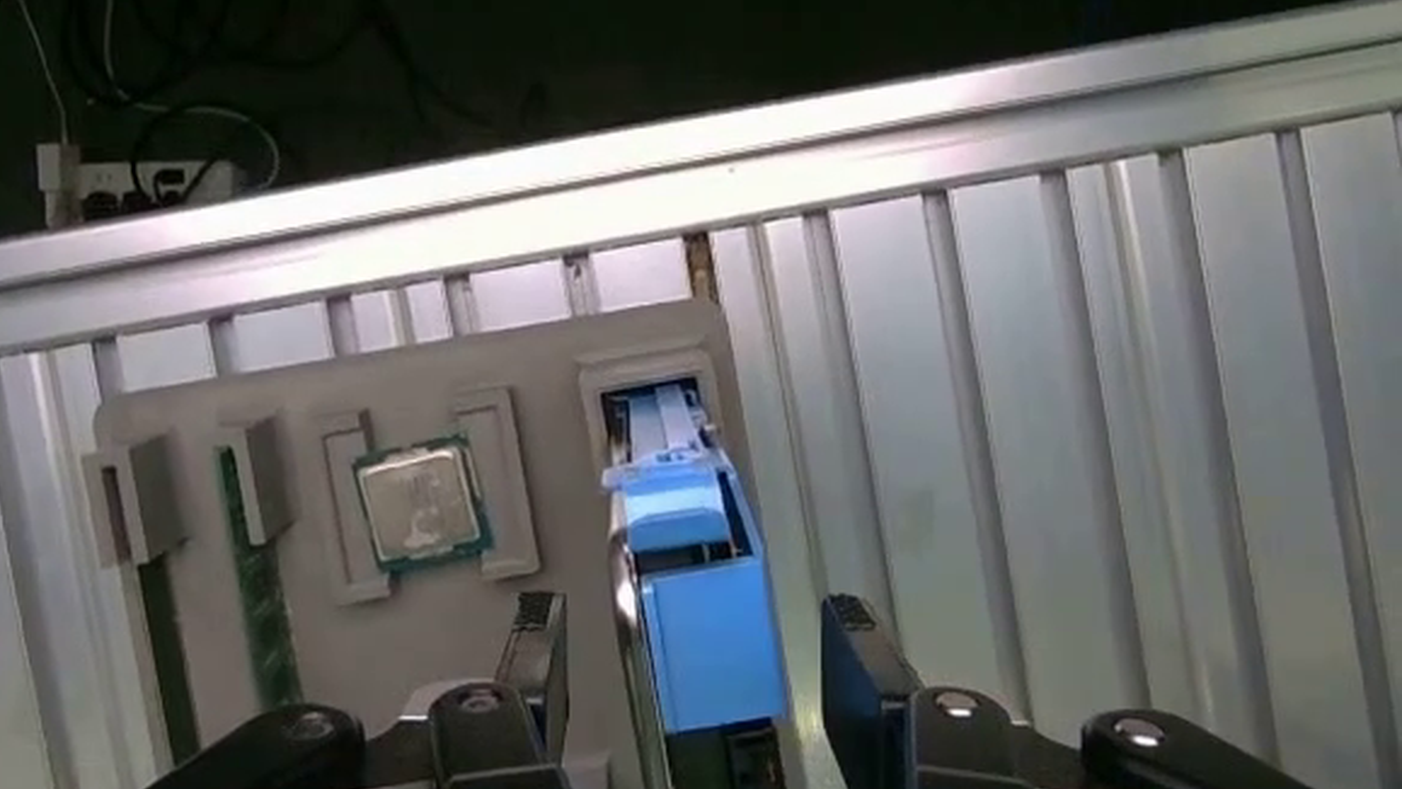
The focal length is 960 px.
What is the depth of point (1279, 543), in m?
0.316
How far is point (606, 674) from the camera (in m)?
0.310
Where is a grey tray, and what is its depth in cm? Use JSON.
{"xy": [340, 402], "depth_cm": 30.6}
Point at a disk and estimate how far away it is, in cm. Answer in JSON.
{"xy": [693, 594], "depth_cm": 15.6}
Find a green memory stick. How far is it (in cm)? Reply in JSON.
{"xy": [269, 611], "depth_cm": 29.5}
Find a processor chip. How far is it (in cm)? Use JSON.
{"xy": [422, 502], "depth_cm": 29.5}
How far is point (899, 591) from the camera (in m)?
0.316
